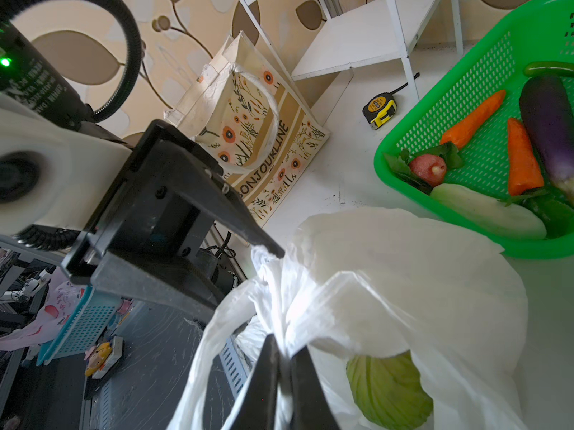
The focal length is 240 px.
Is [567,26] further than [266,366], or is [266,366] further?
[567,26]

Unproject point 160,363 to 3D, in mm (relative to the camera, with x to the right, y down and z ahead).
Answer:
(-309, 339, 590)

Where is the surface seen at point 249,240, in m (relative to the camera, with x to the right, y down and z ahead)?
(-0.020, 0.013, 0.128)

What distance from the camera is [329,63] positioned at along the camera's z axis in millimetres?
510

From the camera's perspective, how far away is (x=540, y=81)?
0.36 m

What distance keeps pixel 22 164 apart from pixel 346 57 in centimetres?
53.4

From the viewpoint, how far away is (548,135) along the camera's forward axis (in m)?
0.32

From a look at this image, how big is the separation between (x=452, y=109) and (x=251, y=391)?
500 mm

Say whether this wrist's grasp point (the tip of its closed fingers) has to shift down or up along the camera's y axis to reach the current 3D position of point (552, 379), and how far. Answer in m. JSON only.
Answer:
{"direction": "down", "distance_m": 0.111}

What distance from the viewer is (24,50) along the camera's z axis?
12.6cm

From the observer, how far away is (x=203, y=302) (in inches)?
5.03

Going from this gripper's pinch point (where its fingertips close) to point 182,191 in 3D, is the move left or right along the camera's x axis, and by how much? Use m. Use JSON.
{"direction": "left", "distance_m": 0.055}

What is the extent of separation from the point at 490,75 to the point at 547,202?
0.24 metres

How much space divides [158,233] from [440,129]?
46.5 cm

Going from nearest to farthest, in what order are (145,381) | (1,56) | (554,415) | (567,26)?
(1,56)
(554,415)
(567,26)
(145,381)

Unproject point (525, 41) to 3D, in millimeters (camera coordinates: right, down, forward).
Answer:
(391, -268, 393)

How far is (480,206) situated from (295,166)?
40.3 centimetres

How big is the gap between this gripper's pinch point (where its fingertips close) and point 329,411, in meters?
0.04

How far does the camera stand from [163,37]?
0.57 metres

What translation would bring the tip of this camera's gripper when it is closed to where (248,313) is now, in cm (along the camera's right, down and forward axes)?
(-1.7, -0.3, 2.5)

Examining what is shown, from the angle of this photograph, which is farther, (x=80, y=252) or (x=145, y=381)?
(x=145, y=381)

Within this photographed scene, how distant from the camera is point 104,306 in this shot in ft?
2.53

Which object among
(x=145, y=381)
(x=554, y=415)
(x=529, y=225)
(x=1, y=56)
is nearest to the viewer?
(x=1, y=56)

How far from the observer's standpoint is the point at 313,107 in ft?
2.54

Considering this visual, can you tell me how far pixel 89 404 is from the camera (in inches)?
26.35

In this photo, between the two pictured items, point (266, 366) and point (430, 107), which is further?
point (430, 107)
